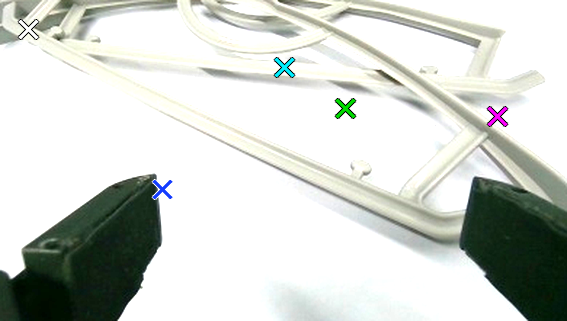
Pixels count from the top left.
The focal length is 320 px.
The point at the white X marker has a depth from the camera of 22.4 centimetres.
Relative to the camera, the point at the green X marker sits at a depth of 18.8 centimetres.
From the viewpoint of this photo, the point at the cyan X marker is 19.5 centimetres away.
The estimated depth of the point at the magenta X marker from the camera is 17.8 centimetres.
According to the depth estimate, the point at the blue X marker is 16.5 centimetres from the camera.
